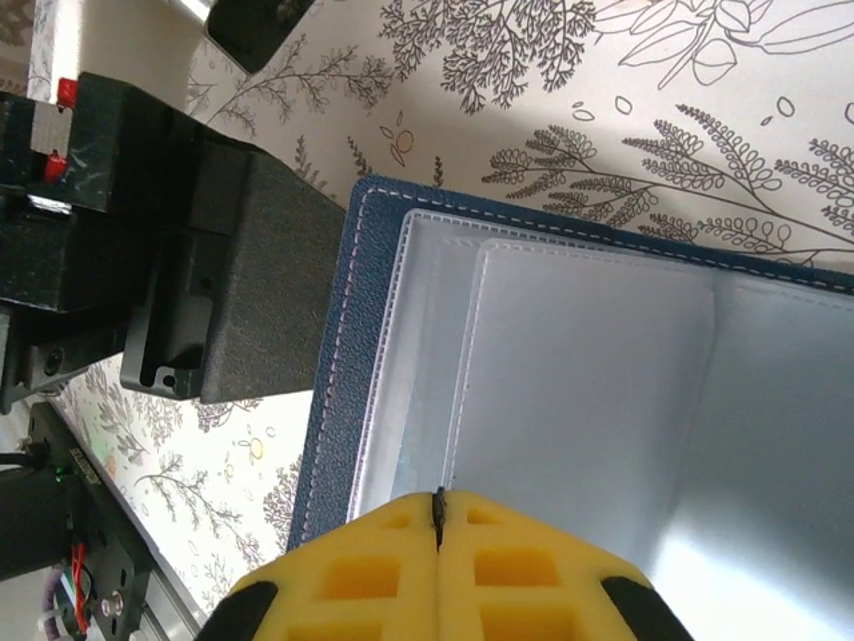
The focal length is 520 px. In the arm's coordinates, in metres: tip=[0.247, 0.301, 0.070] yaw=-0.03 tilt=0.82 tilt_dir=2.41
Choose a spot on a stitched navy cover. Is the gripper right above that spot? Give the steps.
Stitched navy cover: pixel (335, 361)
Where the gripper would land: (572, 461)
Offset right in the picture ≈ -0.030 m
Offset up in the picture ≈ 0.028 m
Picture right, in the arm's axes = (cos(yaw), sin(yaw)) = (cos(-0.03), sin(-0.03)) = (1.000, -0.030)
Picture up, in the arm's axes = (-sin(yaw), cos(yaw)) = (0.030, 1.000)
Move = offset right × picture right + offset up × picture up = -0.030 × (1.000, -0.030) + 0.028 × (0.030, 1.000) = (-0.029, 0.029) m
Goal = tip + move = (0.247, 0.301) + (-0.029, 0.029) = (0.218, 0.330) m
Distance to move = √((-0.029)² + 0.029²) = 0.041 m
Lined up (within 0.02 m)? 0.041 ≥ 0.02, so no
